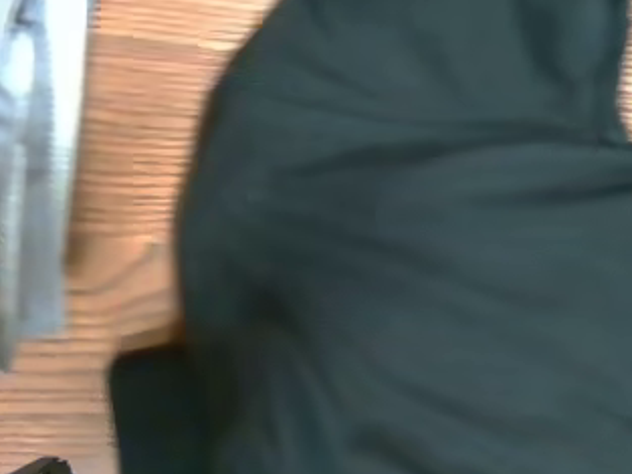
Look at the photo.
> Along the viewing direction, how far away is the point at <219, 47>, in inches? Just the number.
12.3
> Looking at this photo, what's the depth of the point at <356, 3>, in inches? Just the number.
12.5
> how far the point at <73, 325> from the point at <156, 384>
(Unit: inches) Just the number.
1.8
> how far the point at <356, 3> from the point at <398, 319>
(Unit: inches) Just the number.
6.1
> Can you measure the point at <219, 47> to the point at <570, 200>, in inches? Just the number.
7.5
